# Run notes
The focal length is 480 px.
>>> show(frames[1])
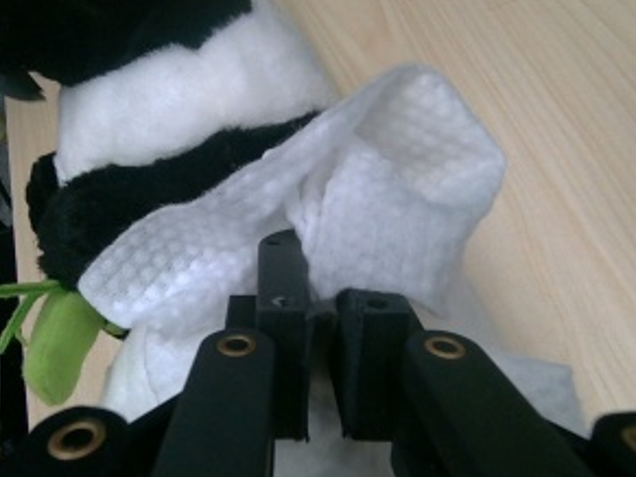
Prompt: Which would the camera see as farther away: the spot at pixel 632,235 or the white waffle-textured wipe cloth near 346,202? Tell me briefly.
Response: The spot at pixel 632,235 is more distant.

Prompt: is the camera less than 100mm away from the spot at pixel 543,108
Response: No

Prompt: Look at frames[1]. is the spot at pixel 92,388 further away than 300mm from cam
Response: No

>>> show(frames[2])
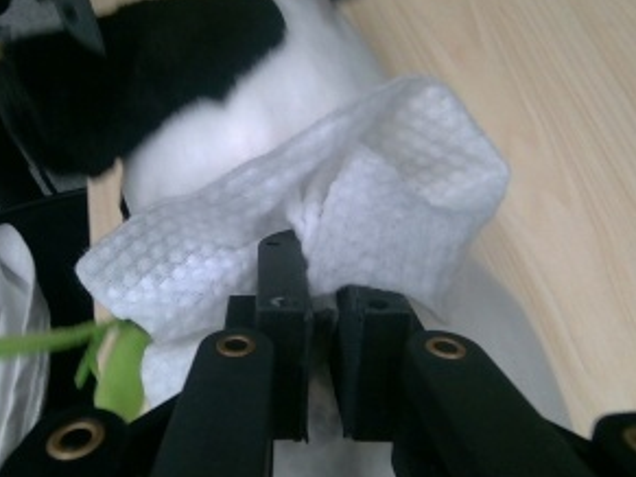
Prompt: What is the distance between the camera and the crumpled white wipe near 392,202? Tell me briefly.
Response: Looks like 102mm.

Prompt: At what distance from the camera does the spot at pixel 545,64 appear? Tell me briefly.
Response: Its depth is about 300mm.

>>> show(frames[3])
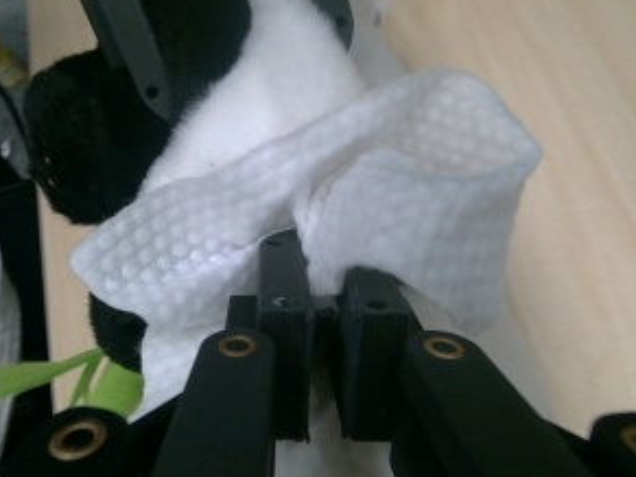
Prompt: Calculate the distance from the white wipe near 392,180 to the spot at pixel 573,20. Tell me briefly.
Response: Around 242mm, point to point.

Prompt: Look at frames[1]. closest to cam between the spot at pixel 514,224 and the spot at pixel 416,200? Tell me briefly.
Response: The spot at pixel 416,200, it seems.

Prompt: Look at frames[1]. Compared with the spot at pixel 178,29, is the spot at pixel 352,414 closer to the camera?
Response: Yes

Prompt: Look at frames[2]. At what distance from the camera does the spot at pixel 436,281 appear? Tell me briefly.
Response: Somewhere near 103mm.

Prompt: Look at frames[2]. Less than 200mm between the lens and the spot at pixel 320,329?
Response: Yes

